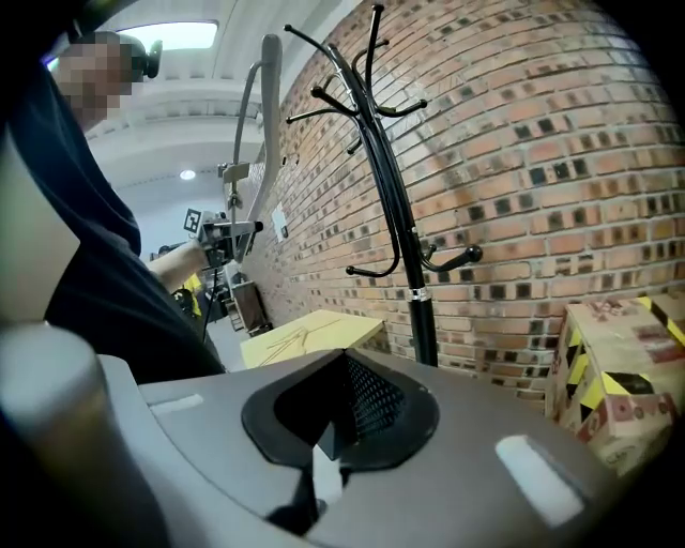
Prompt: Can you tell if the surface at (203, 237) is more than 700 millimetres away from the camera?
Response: No.

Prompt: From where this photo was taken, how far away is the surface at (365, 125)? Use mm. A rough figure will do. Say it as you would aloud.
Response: Two hundred sixty-three millimetres.

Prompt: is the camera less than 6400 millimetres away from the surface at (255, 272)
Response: Yes.

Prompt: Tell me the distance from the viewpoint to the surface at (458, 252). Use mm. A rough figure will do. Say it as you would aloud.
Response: Four hundred fifty-two millimetres.

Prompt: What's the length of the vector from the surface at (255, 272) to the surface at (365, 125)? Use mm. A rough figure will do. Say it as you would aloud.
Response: Three thousand one hundred seventy millimetres.

